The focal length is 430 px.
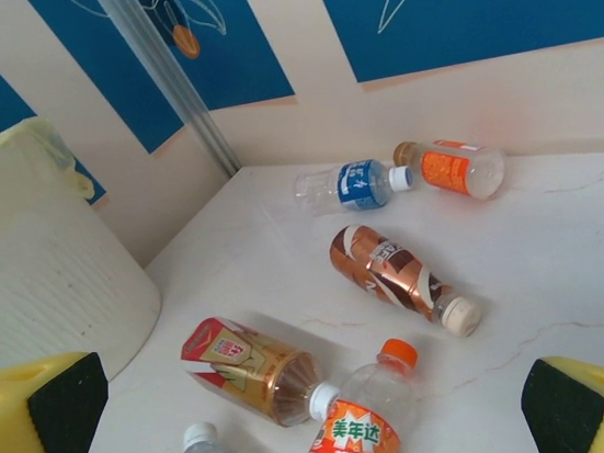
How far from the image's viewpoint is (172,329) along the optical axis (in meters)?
0.59

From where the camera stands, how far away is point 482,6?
43.6 cm

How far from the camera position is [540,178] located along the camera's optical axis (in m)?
0.48

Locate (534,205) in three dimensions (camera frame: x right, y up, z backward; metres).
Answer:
(0.247, 0.022, -0.452)

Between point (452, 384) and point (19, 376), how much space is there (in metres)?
0.34

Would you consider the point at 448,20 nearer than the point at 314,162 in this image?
Yes

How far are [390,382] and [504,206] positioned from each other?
0.825ft

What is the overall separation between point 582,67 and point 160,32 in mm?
664

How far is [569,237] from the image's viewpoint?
403mm

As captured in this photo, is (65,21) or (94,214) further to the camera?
(65,21)

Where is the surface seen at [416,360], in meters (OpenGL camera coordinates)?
(0.095, -0.111, -0.357)

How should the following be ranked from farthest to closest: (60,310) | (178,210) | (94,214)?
(178,210) → (94,214) → (60,310)

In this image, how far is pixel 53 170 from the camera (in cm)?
50.7

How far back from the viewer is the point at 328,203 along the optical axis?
597 millimetres

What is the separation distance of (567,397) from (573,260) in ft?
1.19

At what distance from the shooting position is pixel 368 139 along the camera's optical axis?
0.67 m

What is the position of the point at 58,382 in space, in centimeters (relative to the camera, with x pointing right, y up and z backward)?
(-4.5, -2.9, -8.0)

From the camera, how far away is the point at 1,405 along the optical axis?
0.07 metres

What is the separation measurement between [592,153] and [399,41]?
0.845 ft

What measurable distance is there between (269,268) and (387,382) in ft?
0.95

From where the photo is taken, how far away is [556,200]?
44.5 cm

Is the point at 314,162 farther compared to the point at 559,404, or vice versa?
the point at 314,162

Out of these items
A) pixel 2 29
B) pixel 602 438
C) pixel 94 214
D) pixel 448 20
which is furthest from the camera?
pixel 2 29
